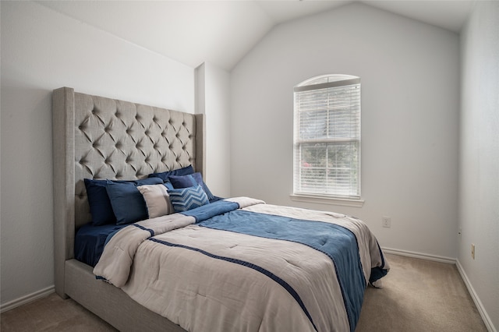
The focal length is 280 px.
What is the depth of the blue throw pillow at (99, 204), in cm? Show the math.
Opposite edges: (97, 179), (103, 225)
True size ≈ 38.0 cm
Size in the image = √((103 - 97)² + (225 - 179)²) = 46 px
Distance from the camera = focal length · true size / size in the image = 280 · 38.0 / 46 = 231.3 cm
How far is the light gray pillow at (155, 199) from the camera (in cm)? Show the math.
Opposite edges: (149, 184), (159, 217)
True size ≈ 28.8 cm
Size in the image = √((159 - 149)² + (217 - 184)²) = 34 px
Distance from the camera = focal length · true size / size in the image = 280 · 28.8 / 34 = 237.2 cm
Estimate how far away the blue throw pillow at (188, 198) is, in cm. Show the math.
Opposite edges: (170, 202), (206, 194)
True size ≈ 32.9 cm
Size in the image = √((206 - 170)² + (202 - 194)²) = 37 px
Distance from the camera = focal length · true size / size in the image = 280 · 32.9 / 37 = 249.0 cm
